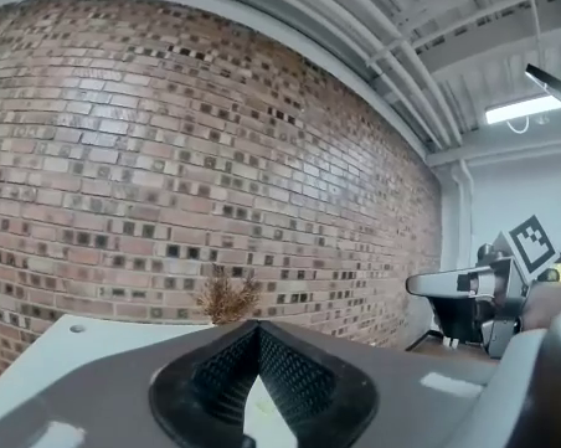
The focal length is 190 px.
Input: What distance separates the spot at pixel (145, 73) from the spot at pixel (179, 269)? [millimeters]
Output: 834
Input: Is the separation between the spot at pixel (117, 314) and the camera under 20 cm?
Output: No.
